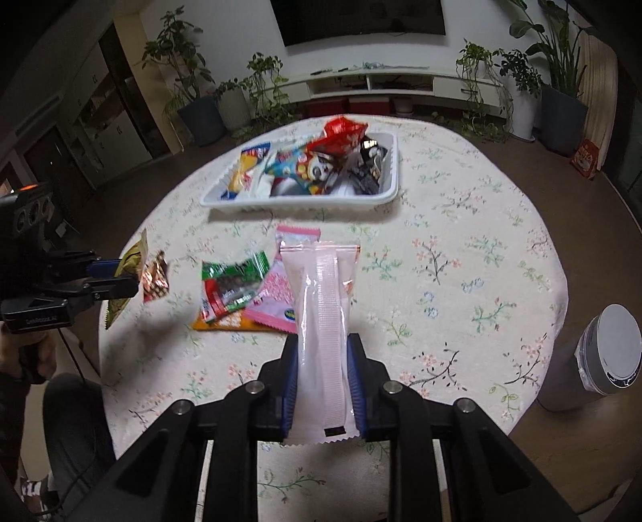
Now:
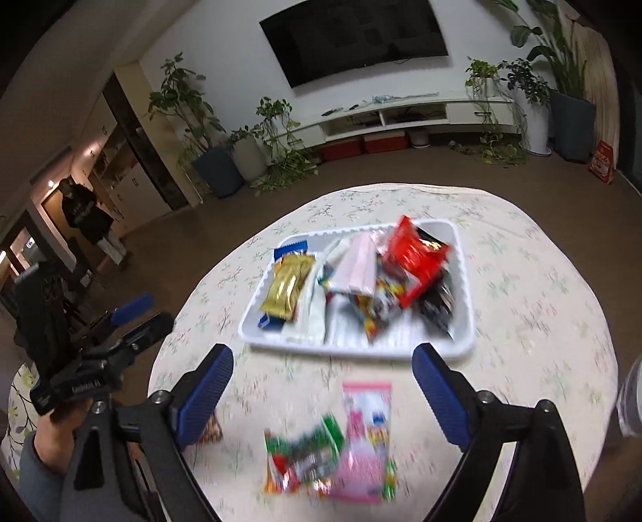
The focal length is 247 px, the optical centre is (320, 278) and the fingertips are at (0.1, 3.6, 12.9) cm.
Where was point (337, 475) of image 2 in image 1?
[257, 293]
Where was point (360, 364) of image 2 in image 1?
[297, 220]
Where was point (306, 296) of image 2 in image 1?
[259, 170]
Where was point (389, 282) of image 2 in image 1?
[327, 156]
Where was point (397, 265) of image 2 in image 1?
[333, 143]
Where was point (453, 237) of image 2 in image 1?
[392, 141]
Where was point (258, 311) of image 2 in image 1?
[220, 189]
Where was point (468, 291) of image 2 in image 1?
[395, 167]
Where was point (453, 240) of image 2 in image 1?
[391, 143]
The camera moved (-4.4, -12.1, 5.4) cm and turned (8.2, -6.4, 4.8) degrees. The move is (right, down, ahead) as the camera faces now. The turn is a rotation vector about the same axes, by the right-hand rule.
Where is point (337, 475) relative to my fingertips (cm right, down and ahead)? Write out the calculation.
Match in image 1: (257, 293)
Lens distortion: too large to triangulate
Depth ~ 16.2 cm
Right of the camera ~ 1.4 cm
Down from the camera ~ 16.9 cm
From the fingertips = (right, down, depth) - fingertips = (1.4, 16.9, 16.2) - (0.1, 3.6, 12.9) = (1.3, 13.3, 3.3) cm
Between the fingers? no
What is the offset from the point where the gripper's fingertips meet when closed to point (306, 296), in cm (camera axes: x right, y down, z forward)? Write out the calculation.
Match in image 1: (259, 170)
Lens distortion: too large to triangulate
Depth ~ 29.6 cm
Right of the camera = (x - centre x) * depth / focal length = (306 - 320) * 29.6 / 247 = -1.7 cm
Down from the camera = (y - centre y) * depth / focal length = (296 - 278) * 29.6 / 247 = 2.2 cm
From the fingertips = (right, down, depth) - fingertips = (-1.7, 2.2, 29.6) - (0.1, 3.6, 12.9) = (-1.8, -1.4, 16.7) cm
Between the fingers? no
